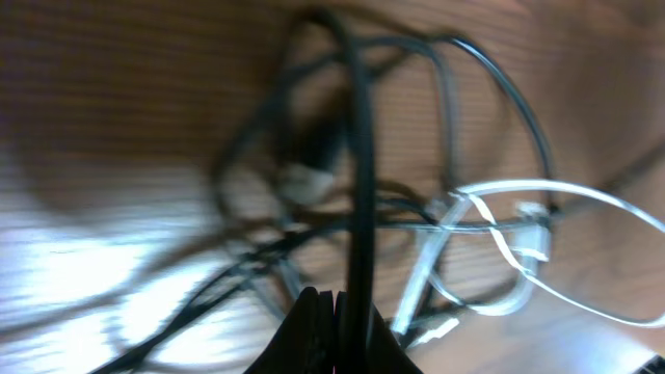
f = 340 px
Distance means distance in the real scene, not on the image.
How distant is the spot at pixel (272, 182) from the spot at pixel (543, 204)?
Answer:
0.198 m
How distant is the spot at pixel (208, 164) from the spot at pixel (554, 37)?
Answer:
0.188 m
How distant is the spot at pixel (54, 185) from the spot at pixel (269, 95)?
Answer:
0.067 m
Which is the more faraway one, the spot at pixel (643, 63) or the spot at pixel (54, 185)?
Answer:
The spot at pixel (643, 63)
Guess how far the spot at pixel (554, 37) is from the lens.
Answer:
0.179 m
